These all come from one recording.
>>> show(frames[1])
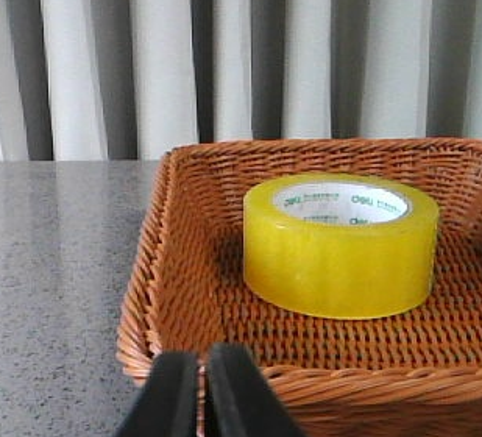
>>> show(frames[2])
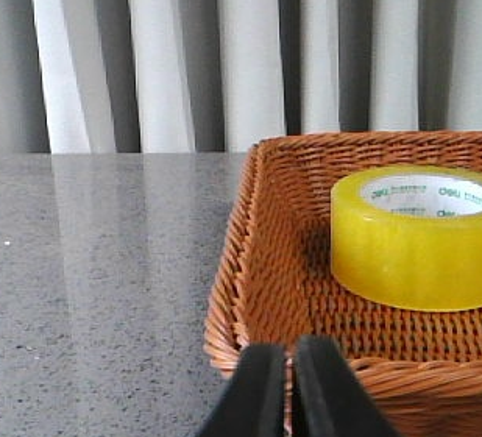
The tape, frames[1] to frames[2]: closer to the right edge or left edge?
right edge
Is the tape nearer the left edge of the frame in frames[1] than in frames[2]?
yes
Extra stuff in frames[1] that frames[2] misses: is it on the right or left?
right
